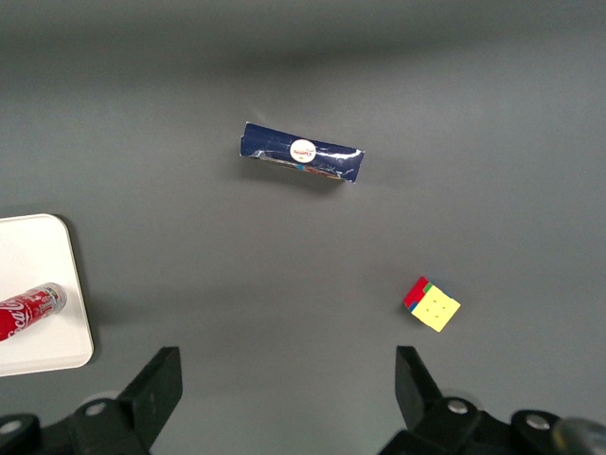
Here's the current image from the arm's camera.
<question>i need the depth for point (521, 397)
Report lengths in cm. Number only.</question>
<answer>65.4</answer>
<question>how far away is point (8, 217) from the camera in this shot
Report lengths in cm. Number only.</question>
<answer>59.5</answer>
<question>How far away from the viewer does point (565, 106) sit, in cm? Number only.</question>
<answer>58.0</answer>
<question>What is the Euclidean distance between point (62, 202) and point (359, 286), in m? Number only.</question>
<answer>0.509</answer>
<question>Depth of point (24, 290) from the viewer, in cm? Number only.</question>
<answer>61.2</answer>
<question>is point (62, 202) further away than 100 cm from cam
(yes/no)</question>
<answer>no</answer>
